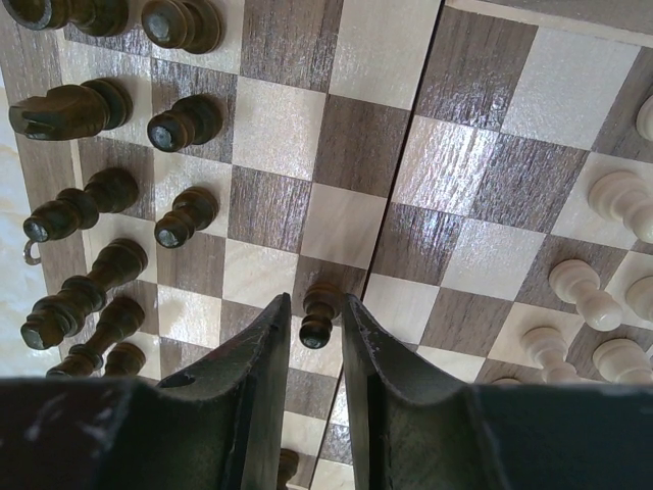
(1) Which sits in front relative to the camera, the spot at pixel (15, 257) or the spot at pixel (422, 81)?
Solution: The spot at pixel (422, 81).
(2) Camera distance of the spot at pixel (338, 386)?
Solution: 190 mm.
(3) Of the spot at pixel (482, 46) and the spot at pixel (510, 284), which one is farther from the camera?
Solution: The spot at pixel (510, 284).
